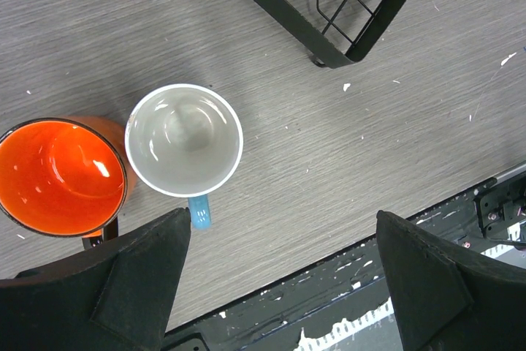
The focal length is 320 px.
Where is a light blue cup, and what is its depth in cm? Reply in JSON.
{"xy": [183, 137], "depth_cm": 31.6}
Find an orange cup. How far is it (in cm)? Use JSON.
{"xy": [63, 178], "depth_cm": 29.5}
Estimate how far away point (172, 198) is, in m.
0.33
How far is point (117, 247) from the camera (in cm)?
9.4
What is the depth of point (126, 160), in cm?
24.3
